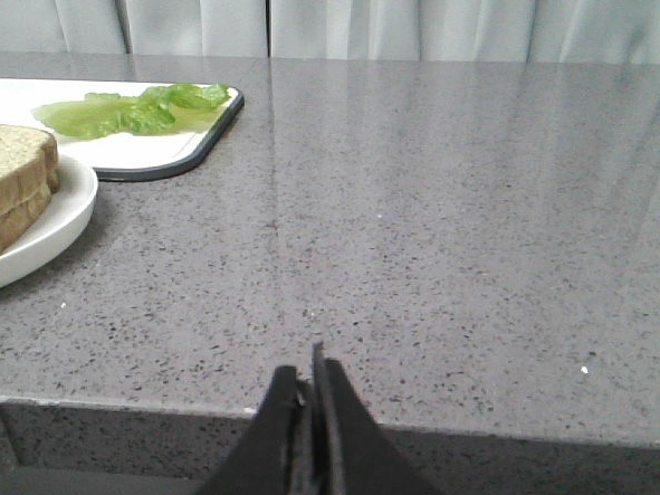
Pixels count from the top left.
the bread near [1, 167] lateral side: Left.
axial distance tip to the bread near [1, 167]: 19.5cm.
